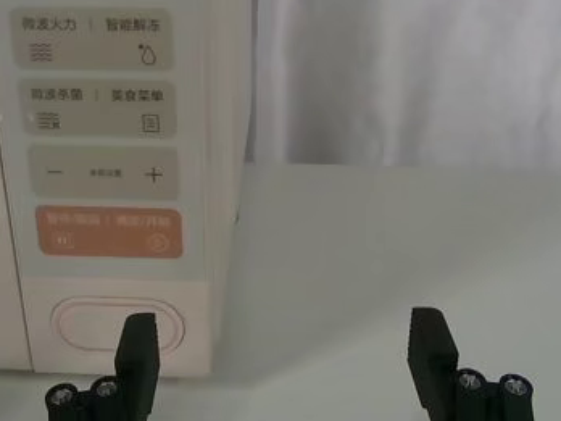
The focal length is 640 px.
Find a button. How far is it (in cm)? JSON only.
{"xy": [58, 37], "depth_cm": 22.8}
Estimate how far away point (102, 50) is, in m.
0.229
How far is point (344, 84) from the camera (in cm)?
58.7
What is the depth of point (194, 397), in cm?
29.3
